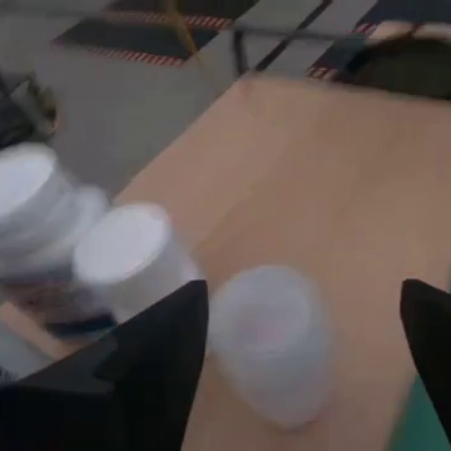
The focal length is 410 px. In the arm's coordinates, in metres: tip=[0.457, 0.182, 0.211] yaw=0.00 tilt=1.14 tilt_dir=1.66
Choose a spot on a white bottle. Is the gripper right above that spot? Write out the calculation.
White bottle: pixel (268, 341)
Spot straight below the gripper: (315, 342)
Offset right in the picture ≈ -0.013 m
Offset up in the picture ≈ -0.001 m
Picture right, in the arm's axes = (cos(yaw), sin(yaw)) = (cos(0.00), sin(0.00)) = (1.000, 0.000)
Picture up, in the arm's axes = (-sin(yaw), cos(yaw)) = (0.000, 1.000)
Move = offset right * picture right + offset up * picture up = -0.013 * (1.000, 0.000) + (-0.001) * (0.000, 1.000) = (-0.013, -0.001) m
Target = tip + move = (0.457, 0.182) + (-0.013, -0.001) = (0.444, 0.181) m
Length of the move = sqrt((-0.013)^2 + (-0.001)^2) = 0.013 m
Lined up (within 0.02 m)? 0.013 < 0.02, so yes
